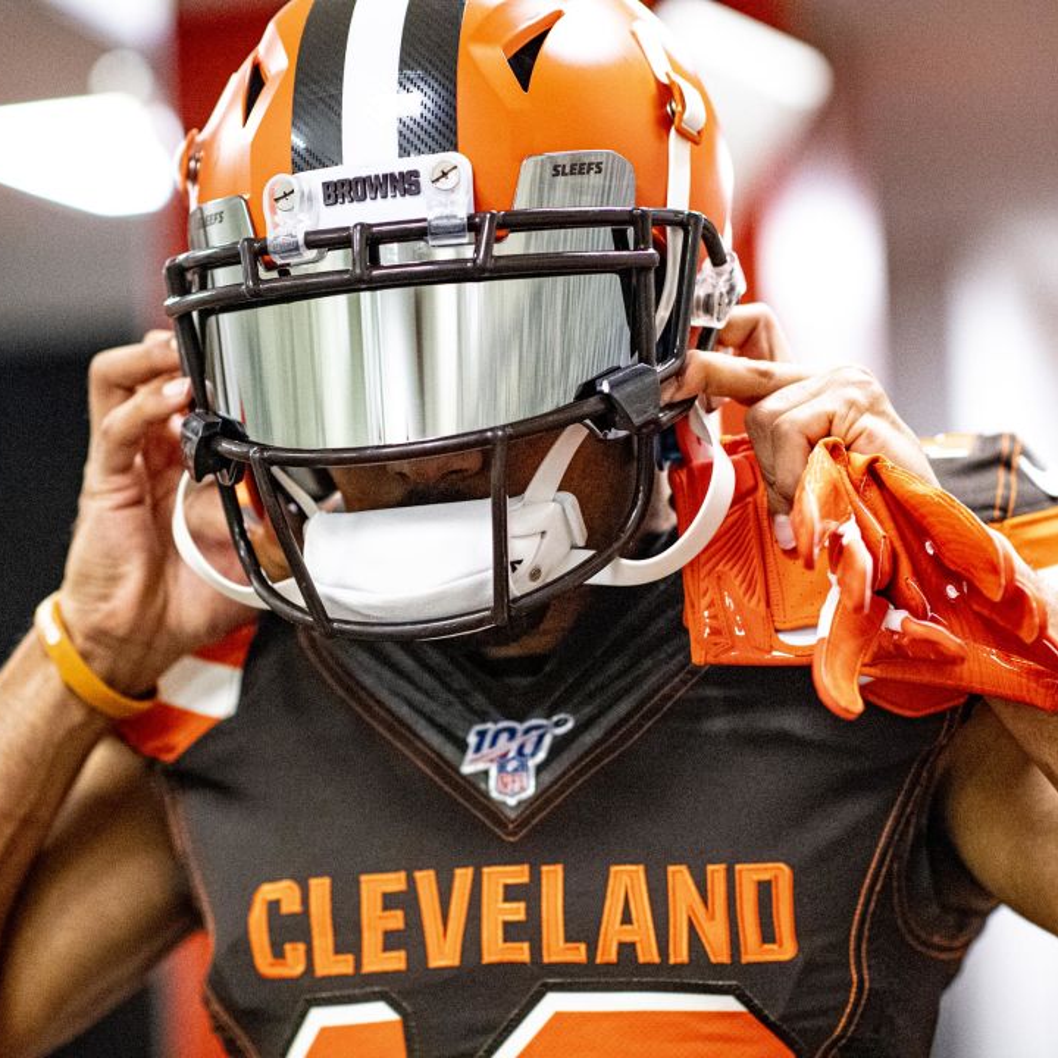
Prompt: At what distance from the camera does the mirrored visor at (415, 360) appear? A rough figure will do. Answer in a sentence.
Response: Along the camera's viewing axis, the mirrored visor at (415, 360) is 0.86 m out.

Prompt: Any idea how wide the orange football glove at (920, 597) is? A rough figure will do. Answer in a sentence.
Response: The span of the orange football glove at (920, 597) from edge to edge is 0.09 m.

Prompt: The yellow wristband at (81, 667) or the orange football glove at (920, 597): which one is nearer the camera? Answer in a sentence.
Response: Between the yellow wristband at (81, 667) and the orange football glove at (920, 597), the one that comes first in depth is the orange football glove.

Prompt: I'm curious how long the yellow wristband at (81, 667) is. A rough figure will do. Answer in a sentence.
Response: The true length of the yellow wristband at (81, 667), not its pixel size, is 0.07 m.

Prompt: Let me know the length of the mirrored visor at (415, 360). A rough figure will do. Answer in a sentence.
Response: Judging from the image, the mirrored visor at (415, 360) is about 0.17 m long.

Prompt: Report the point-to-point distance between the orange football glove at (920, 597) and the yellow wristband at (81, 667). A rough figure will do. Answer in a sentence.
Response: distance from the orange football glove at (920, 597) to the yellow wristband at (81, 667) is roughly 0.41 m

